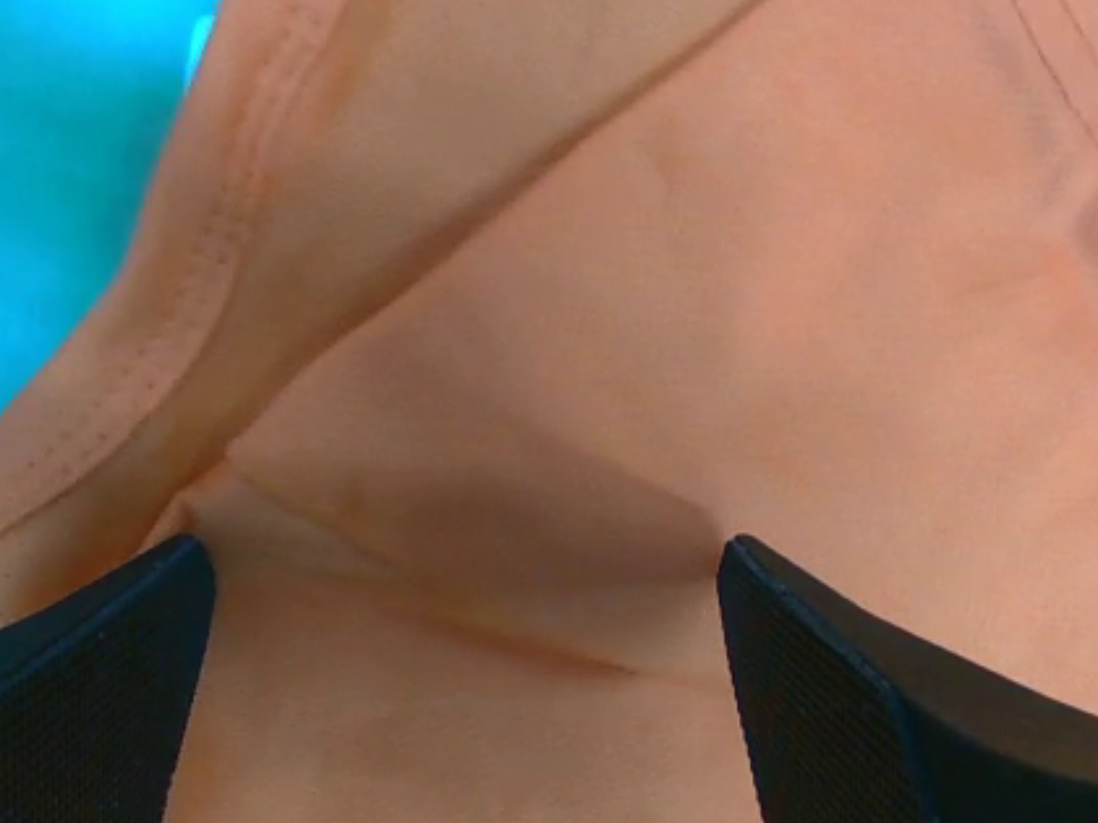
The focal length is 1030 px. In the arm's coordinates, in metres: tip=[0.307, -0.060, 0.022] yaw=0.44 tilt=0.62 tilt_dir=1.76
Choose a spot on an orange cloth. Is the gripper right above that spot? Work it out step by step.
Orange cloth: pixel (822, 173)
Spot straight below the gripper: (449, 539)
Error right in the image ≈ 0.057 m
Error up in the image ≈ 0.054 m
Image right, in the arm's axes = (cos(yaw), sin(yaw)) = (cos(0.44), sin(0.44)) = (0.905, 0.426)
Image up, in the arm's axes = (-sin(yaw), cos(yaw)) = (-0.426, 0.905)
Move = error right × image right + error up × image up = 0.057 × (0.905, 0.426) + 0.054 × (-0.426, 0.905) = (0.029, 0.073) m
Goal = tip + move = (0.307, -0.060) + (0.029, 0.073) = (0.336, 0.013) m
Length of the move = √(0.029² + 0.073²) = 0.079 m
Lined up (within 0.02 m)? 0.079 ≥ 0.02, so no
